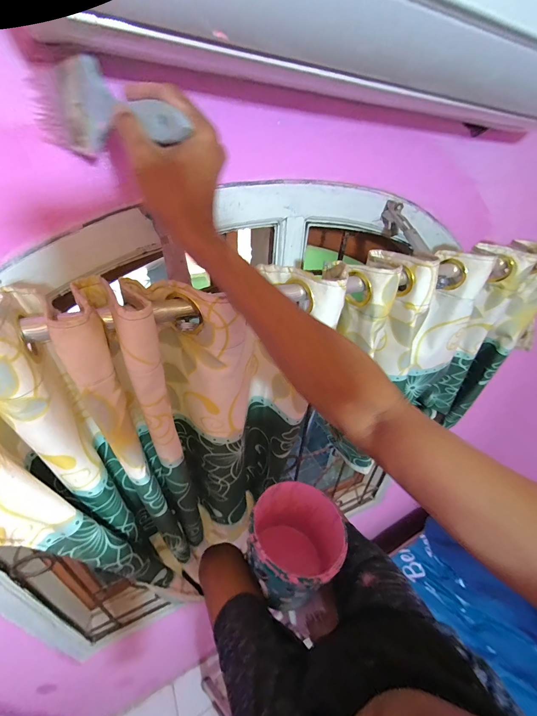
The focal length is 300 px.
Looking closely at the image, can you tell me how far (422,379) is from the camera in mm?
628

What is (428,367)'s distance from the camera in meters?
0.60

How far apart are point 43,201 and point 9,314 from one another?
155 millimetres

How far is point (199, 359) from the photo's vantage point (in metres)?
0.37

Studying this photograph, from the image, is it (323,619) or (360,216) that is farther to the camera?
(323,619)

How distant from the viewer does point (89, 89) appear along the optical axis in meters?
0.25

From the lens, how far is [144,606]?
1091mm

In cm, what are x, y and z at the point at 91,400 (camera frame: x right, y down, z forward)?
(-17.7, 4.3, 29.6)

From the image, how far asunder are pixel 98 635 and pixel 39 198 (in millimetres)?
1378

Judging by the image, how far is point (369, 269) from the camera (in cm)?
39.3

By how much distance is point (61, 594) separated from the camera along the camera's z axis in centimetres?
95.6

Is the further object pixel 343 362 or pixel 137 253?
pixel 137 253

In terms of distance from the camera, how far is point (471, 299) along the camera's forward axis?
509 millimetres

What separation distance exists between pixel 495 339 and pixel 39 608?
1329 millimetres

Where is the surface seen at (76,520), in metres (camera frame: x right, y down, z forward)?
(-0.234, 0.197, 0.359)

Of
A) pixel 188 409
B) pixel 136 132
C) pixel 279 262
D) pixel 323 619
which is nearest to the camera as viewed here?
pixel 136 132

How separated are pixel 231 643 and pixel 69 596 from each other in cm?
89.7

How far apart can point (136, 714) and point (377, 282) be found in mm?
2433

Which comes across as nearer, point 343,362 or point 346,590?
point 343,362

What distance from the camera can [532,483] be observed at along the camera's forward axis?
0.673 ft

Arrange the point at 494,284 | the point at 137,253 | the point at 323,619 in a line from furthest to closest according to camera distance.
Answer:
the point at 323,619, the point at 494,284, the point at 137,253

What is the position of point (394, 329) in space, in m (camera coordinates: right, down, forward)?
(0.214, -0.049, 0.503)

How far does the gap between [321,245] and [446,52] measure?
1.084ft
